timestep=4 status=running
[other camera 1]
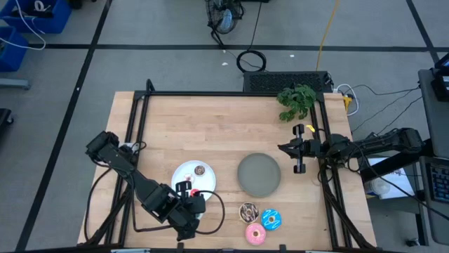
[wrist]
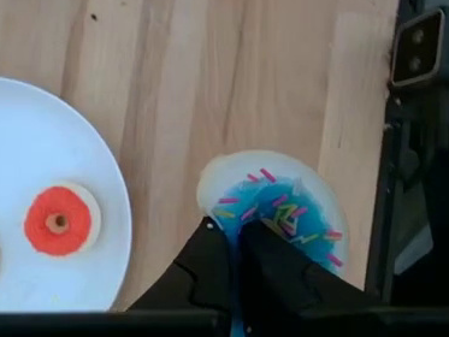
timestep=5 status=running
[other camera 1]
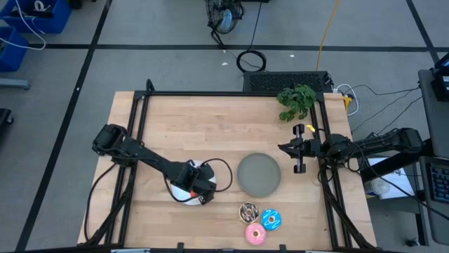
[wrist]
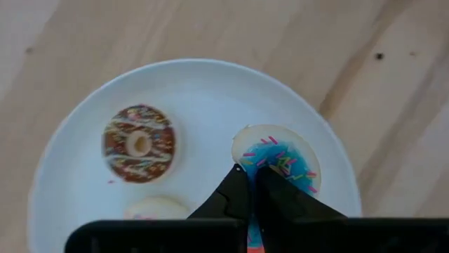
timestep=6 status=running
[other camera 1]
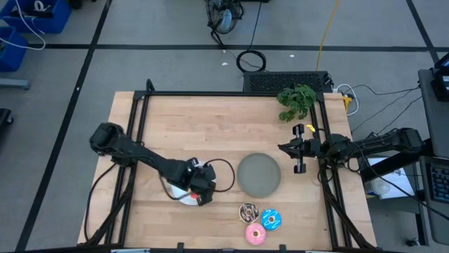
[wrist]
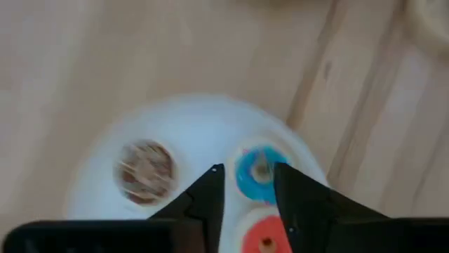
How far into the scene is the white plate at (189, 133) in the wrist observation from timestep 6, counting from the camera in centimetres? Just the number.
17.3

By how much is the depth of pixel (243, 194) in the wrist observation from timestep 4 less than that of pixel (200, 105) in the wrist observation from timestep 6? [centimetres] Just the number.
6.9

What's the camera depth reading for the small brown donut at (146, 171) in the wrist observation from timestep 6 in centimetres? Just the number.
16.8

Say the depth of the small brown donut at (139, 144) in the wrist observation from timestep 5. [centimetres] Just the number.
13.5

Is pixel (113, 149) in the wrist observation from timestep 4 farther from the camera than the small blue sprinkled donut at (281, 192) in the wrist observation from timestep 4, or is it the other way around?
pixel (113, 149) in the wrist observation from timestep 4

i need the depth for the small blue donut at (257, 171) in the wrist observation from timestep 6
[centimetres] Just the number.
16.5

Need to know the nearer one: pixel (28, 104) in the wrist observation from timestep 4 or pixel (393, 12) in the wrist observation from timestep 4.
pixel (28, 104) in the wrist observation from timestep 4

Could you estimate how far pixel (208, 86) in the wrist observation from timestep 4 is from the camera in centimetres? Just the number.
27.5

